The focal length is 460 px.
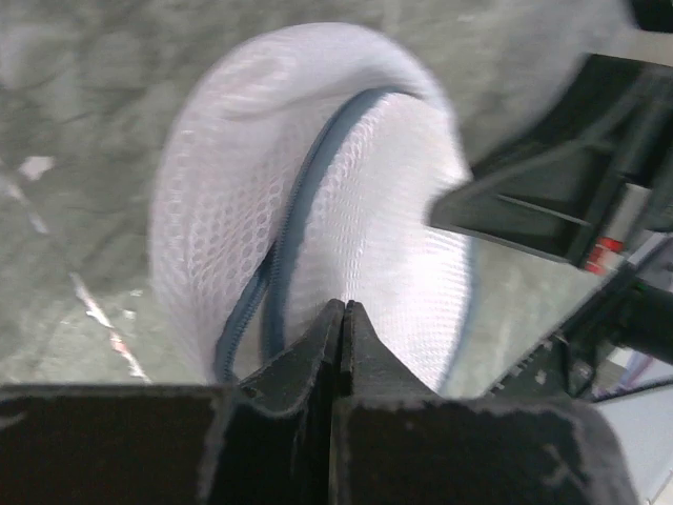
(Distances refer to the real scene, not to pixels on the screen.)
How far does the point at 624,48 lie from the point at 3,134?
37.2cm

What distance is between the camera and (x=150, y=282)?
7.06 inches

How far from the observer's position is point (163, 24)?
0.159m

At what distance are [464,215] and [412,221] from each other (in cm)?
3.2

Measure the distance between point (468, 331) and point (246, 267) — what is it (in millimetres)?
206

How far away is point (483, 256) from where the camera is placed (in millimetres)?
287

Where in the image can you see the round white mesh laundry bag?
(236, 188)

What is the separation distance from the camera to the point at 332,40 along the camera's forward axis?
170 mm

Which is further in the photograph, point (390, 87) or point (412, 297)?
point (412, 297)

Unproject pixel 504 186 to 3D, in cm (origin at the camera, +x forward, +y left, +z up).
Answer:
(22.3, -8.5, 3.3)

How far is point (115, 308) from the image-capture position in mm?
175

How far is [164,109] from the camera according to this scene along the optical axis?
0.545 feet

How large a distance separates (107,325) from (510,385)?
0.293 m

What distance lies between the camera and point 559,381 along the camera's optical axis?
0.388 meters

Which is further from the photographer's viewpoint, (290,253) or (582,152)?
(582,152)

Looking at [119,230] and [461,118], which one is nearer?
[119,230]

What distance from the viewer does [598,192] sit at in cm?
21.5

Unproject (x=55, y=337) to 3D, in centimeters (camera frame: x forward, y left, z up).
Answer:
(16.7, 10.0, -3.0)
